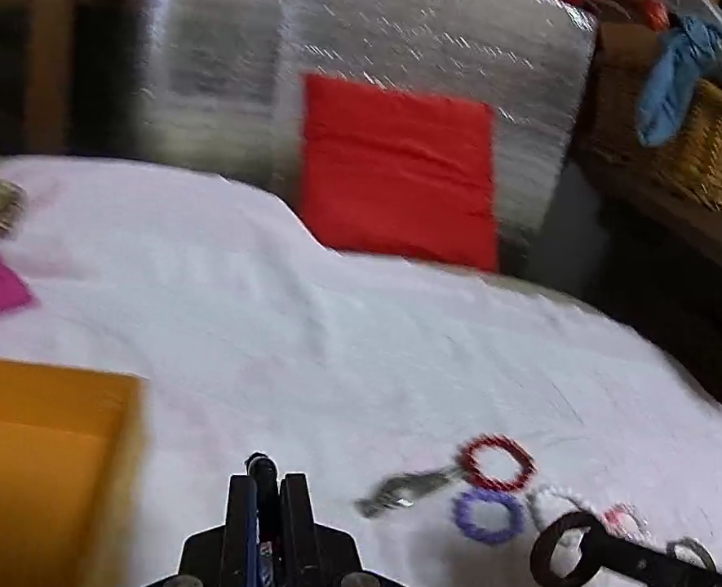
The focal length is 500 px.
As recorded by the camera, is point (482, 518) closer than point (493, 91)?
Yes

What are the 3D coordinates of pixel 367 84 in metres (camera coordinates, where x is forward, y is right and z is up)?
(1.003, 0.030, 0.443)

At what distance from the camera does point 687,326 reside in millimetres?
980

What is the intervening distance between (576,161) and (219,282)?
93.8cm

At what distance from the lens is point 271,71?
0.98 metres

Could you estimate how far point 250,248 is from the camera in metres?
0.62

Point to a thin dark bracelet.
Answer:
(262, 465)

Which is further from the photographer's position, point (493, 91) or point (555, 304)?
point (493, 91)

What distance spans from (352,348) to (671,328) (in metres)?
0.92

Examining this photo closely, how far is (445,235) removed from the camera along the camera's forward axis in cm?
92.7

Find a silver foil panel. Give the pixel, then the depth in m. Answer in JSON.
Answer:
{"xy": [365, 44], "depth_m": 0.968}

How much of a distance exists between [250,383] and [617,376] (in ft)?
1.59

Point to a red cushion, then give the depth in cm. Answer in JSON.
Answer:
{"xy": [401, 171], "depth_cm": 93.0}

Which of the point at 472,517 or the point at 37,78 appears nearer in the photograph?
the point at 472,517

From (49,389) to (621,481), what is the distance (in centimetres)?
49.6

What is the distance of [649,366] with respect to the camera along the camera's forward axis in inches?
26.67

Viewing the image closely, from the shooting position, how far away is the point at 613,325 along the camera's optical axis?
0.79 metres

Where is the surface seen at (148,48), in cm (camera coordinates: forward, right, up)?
(91.2, -41.8, 54.0)

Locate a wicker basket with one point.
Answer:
(707, 151)

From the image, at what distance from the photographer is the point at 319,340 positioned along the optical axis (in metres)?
0.51

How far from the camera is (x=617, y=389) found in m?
0.58
